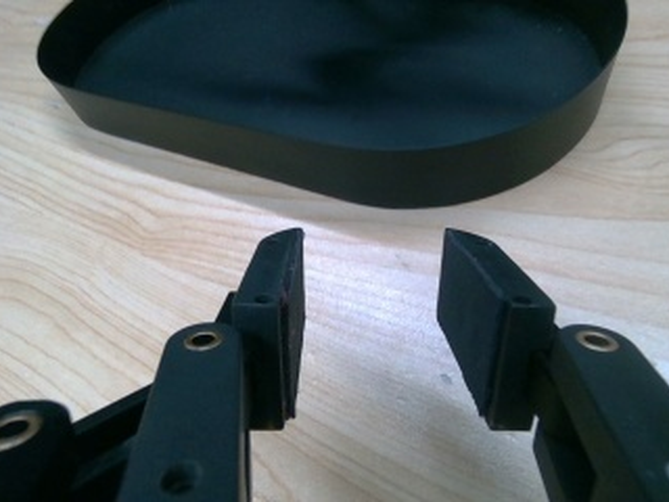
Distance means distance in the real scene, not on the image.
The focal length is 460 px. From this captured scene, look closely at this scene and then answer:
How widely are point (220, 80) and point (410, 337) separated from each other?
176 mm

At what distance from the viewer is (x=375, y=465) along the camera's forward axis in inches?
4.81

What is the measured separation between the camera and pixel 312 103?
0.701 ft

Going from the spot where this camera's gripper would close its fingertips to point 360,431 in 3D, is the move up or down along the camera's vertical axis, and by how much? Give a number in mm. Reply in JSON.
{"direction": "down", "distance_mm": 44}

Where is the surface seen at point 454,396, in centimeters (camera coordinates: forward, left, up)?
(12.8, -3.4, -4.1)

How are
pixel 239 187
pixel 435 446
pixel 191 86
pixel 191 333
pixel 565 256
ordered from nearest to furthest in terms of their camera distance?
pixel 191 333
pixel 435 446
pixel 565 256
pixel 239 187
pixel 191 86

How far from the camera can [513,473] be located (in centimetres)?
11.5

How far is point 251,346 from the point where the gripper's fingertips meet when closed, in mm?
46

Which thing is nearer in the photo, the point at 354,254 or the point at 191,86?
the point at 354,254

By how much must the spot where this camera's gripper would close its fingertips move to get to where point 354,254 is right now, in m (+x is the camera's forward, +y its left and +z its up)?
(0.050, 0.002, 0.005)

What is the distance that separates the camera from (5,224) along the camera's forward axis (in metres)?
0.21

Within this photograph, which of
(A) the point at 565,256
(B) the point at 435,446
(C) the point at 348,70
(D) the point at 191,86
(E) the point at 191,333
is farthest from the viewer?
(D) the point at 191,86

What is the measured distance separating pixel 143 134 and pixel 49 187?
0.06 metres

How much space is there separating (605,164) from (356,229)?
0.305 ft

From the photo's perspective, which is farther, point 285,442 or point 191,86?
point 191,86

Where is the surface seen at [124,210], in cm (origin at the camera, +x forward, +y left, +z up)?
(20.0, 9.3, 1.8)

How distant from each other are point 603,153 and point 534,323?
4.90 inches

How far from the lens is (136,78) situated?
0.26m

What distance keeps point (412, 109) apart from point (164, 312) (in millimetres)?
131

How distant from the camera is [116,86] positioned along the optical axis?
0.855 feet

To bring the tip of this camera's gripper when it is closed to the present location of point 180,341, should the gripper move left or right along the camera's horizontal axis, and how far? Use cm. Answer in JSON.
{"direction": "left", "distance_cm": 3.2}

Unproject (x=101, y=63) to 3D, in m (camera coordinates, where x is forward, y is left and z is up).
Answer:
(0.281, 0.145, 0.117)

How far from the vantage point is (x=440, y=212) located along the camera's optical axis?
0.17m

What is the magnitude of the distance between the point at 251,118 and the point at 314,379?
0.13m

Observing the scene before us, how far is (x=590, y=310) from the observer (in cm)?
13.5

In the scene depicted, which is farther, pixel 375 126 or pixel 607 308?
pixel 375 126

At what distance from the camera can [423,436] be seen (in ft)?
0.41
